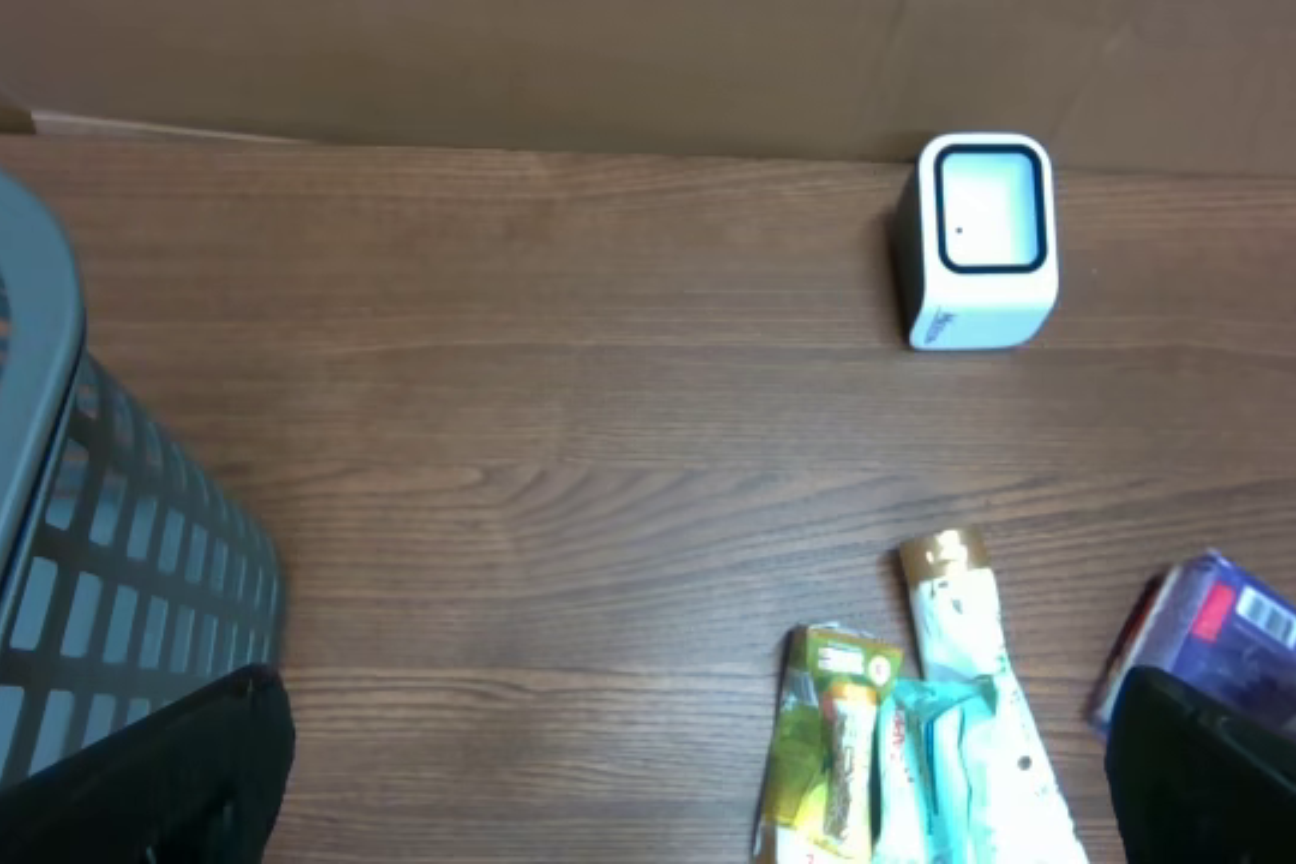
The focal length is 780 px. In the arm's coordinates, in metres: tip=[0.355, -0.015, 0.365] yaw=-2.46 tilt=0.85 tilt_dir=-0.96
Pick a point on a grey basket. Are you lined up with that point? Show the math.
Grey basket: pixel (99, 584)
Where the gripper would land, going straight down: (632, 748)
Offset right in the picture ≈ -0.185 m
Offset up in the picture ≈ 0.047 m
Picture right, in the arm's axes = (cos(yaw), sin(yaw)) = (cos(-2.46), sin(-2.46)) = (-0.777, -0.630)
Picture up, in the arm's axes = (-sin(yaw), cos(yaw)) = (0.630, -0.777)
Move = offset right × picture right + offset up × picture up = -0.185 × (-0.777, -0.630) + 0.047 × (0.630, -0.777) = (0.173, 0.080) m
Target = tip + move = (0.355, -0.015) + (0.173, 0.080) = (0.528, 0.065) m
Length of the move = √(0.173² + 0.080²) = 0.191 m
Lined up (within 0.02 m)? 0.191 ≥ 0.02, so no
